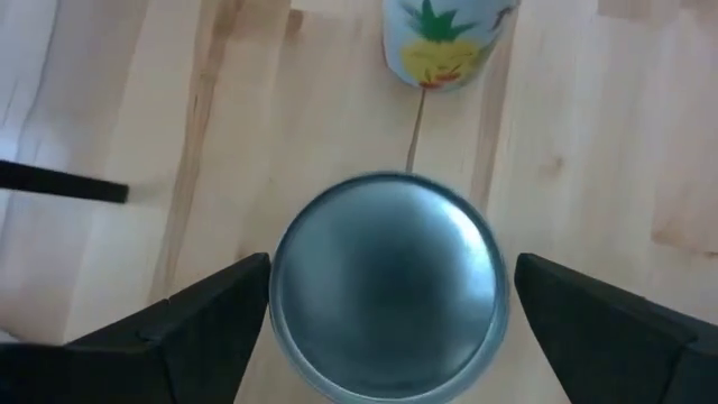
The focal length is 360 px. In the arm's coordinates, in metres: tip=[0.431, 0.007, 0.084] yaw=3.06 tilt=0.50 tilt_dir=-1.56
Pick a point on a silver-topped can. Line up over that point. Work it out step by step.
Silver-topped can: at (387, 303)
Where the gripper would land: (395, 268)
Gap right in the picture ~ -0.002 m
Gap up in the picture ~ -0.009 m
Picture right, in the arm's axes = (cos(yaw), sin(yaw)) = (cos(3.06), sin(3.06)) = (-0.997, 0.082)
Picture up, in the arm's axes = (-sin(yaw), cos(yaw)) = (-0.082, -0.997)
Move = gap right * picture right + gap up * picture up = -0.002 * (-0.997, 0.082) + (-0.009) * (-0.082, -0.997) = (0.003, 0.009) m
Goal = tip + move = (0.431, 0.007) + (0.003, 0.009) = (0.434, 0.016) m
Distance to move = sqrt(0.003**2 + 0.009**2) = 0.009 m
Lined up before the move (within 0.02 m)? 0.009 < 0.02, so yes
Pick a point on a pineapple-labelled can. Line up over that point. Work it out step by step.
Pineapple-labelled can: at (440, 39)
Where the gripper would land: (395, 268)
Gap right in the picture ~ 0.021 m
Gap up in the picture ~ 0.092 m
Picture right, in the arm's axes = (cos(yaw), sin(yaw)) = (cos(3.06), sin(3.06)) = (-0.997, 0.082)
Picture up, in the arm's axes = (-sin(yaw), cos(yaw)) = (-0.082, -0.997)
Move = gap right * picture right + gap up * picture up = 0.021 * (-0.997, 0.082) + 0.092 * (-0.082, -0.997) = (-0.028, -0.090) m
Goal = tip + move = (0.431, 0.007) + (-0.028, -0.090) = (0.403, -0.083) m
Distance to move = sqrt((-0.028)**2 + (-0.090)**2) = 0.094 m
Lined up before the move (within 0.02 m)? 0.094 >= 0.02, so no
